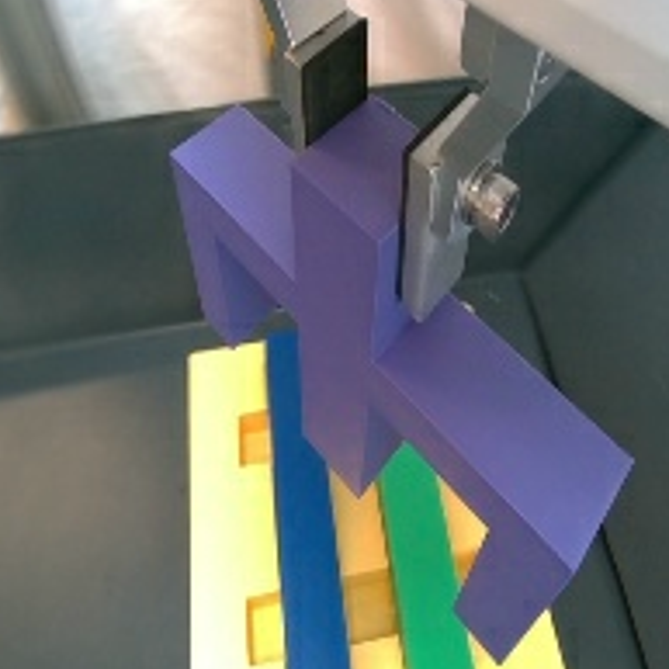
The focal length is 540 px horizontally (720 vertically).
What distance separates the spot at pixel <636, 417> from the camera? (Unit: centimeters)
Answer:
41 centimetres
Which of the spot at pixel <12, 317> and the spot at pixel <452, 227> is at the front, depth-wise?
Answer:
the spot at pixel <452, 227>
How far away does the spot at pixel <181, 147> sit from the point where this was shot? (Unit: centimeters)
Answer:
19 centimetres
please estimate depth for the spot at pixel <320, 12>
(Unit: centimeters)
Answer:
13 centimetres
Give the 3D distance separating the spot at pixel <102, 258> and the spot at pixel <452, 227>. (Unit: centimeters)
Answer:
40 centimetres
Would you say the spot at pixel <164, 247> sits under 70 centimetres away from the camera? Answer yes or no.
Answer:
yes
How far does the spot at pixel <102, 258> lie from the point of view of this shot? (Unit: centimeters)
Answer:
45 centimetres
